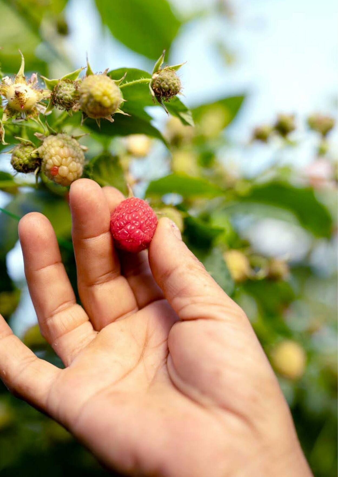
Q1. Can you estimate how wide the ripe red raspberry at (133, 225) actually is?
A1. approx. 1.8 centimeters

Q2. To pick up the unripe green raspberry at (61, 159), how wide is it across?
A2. approx. 1.6 centimeters

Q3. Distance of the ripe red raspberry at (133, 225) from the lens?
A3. approx. 24.3 centimeters

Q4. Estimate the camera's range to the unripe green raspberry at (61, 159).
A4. approx. 23.0 centimeters

